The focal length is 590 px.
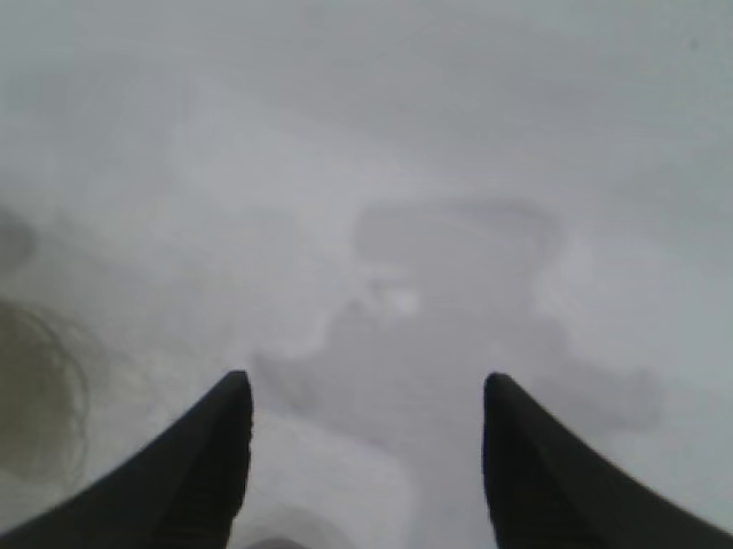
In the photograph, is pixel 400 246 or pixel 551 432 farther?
pixel 400 246

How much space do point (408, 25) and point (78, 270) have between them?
0.18 meters

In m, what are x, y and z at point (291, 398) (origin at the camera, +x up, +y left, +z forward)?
(-0.058, 0.034, 0.251)

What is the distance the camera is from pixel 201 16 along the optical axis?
26.8cm

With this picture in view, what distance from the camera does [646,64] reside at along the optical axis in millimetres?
239

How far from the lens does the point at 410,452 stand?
0.24 metres

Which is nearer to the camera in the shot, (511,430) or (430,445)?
(511,430)

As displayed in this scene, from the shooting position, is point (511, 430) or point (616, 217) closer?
point (511, 430)

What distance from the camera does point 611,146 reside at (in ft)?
0.78

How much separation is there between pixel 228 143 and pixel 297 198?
0.04 metres

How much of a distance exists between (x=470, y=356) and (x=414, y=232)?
56 millimetres

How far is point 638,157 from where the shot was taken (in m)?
0.24

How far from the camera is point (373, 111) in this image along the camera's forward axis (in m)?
0.25

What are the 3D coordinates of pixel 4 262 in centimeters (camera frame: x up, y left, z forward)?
(0.0, 16.9, 27.4)

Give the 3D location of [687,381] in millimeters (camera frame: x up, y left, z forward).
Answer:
(-46, -123, 230)

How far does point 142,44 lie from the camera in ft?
0.89

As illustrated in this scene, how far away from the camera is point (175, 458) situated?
85 mm

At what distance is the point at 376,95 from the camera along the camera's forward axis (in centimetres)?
25.4

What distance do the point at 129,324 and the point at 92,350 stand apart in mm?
21

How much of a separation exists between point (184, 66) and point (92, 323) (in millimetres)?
123

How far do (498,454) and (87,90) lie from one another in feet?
0.83
